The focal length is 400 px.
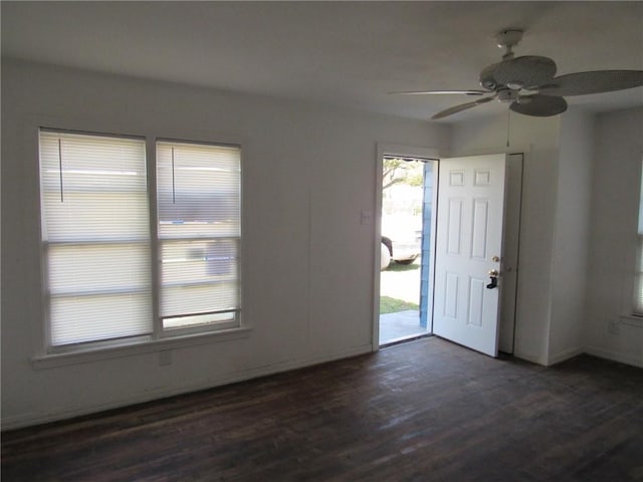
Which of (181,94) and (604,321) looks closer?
(181,94)

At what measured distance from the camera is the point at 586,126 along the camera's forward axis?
3.86 meters

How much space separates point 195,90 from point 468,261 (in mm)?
3080

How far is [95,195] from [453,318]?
3645 millimetres

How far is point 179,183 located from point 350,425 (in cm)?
219

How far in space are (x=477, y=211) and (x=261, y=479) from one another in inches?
124

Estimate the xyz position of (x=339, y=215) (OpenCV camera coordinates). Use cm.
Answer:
(17, -25, 385)

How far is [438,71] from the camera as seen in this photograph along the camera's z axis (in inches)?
104

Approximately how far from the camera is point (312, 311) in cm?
378

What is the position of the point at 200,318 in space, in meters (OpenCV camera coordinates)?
(-1.01, 0.65, 3.32)

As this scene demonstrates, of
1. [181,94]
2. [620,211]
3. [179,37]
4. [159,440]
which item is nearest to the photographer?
[179,37]

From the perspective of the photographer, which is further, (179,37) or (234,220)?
(234,220)

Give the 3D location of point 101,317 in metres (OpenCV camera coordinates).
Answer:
(-1.60, 0.56, 2.91)

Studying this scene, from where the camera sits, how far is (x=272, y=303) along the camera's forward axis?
140 inches

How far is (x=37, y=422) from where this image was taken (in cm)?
272

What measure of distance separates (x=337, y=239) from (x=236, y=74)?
68.4 inches

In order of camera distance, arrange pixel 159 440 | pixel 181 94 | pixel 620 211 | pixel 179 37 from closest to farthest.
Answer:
pixel 179 37 → pixel 159 440 → pixel 181 94 → pixel 620 211

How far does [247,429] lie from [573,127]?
12.6ft

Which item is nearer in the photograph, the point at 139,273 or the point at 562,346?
the point at 139,273

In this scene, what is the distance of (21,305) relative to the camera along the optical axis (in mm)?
2645

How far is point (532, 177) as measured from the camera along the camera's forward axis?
3.85 meters

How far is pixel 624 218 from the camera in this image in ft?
12.6

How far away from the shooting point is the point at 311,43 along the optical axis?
7.21 ft
